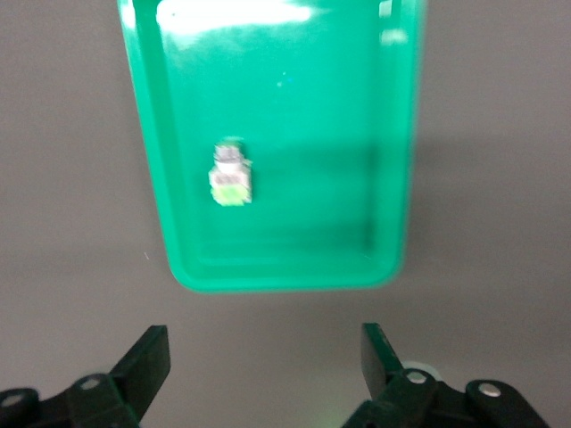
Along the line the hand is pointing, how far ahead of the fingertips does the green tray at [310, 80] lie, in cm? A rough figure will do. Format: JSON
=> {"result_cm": 20}
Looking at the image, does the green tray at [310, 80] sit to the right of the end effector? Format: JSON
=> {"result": true}
